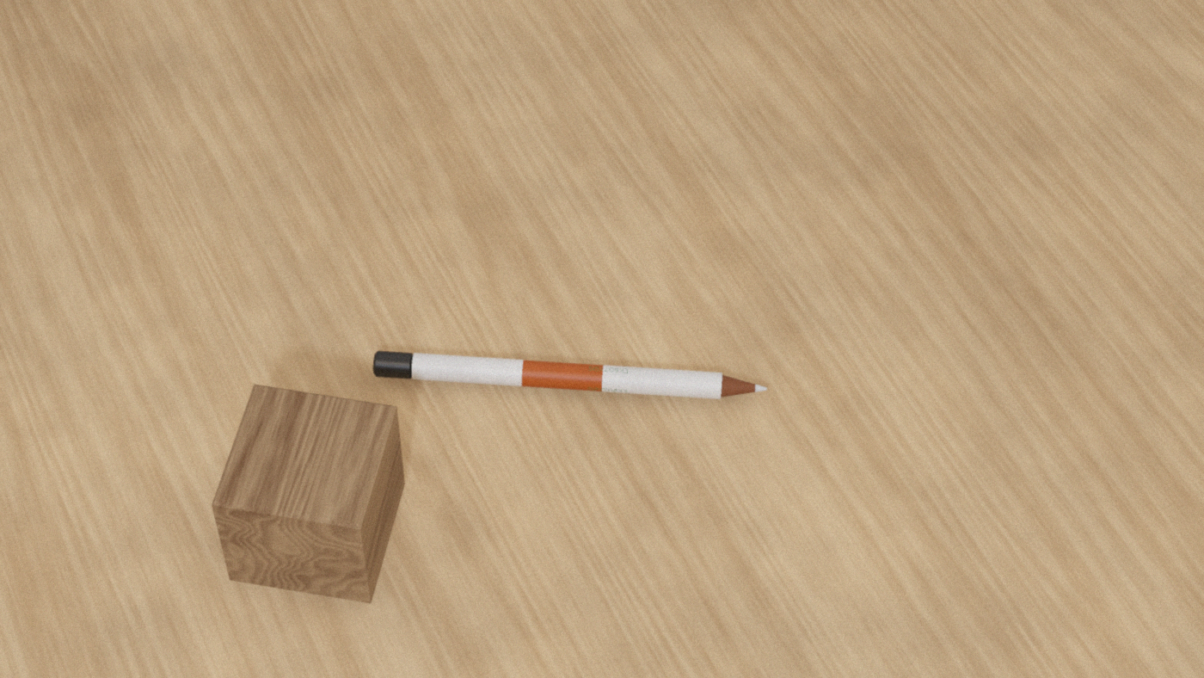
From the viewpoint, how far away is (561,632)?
2.304 ft

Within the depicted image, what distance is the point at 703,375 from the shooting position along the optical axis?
0.757m

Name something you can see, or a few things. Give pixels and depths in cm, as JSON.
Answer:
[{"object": "pen", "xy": [559, 375], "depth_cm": 75.8}]

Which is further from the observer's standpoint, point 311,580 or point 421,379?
point 421,379

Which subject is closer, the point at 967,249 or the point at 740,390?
the point at 740,390

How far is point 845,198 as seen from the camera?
82.5 cm

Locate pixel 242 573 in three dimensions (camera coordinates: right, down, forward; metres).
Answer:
(-0.122, 0.080, 0.706)

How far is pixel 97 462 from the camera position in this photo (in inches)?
29.19

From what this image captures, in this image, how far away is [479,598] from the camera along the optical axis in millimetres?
710

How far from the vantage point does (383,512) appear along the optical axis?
2.313 ft

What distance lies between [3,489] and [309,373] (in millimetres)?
116

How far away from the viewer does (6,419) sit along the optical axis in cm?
75.2

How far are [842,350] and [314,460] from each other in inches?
8.30

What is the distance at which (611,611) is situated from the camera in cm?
70.8

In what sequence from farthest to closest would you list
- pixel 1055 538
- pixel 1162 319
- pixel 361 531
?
pixel 1162 319
pixel 1055 538
pixel 361 531

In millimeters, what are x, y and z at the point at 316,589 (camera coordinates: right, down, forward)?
(-97, 85, 705)

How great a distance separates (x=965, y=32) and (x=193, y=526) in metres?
0.390

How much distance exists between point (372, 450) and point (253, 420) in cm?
4.2
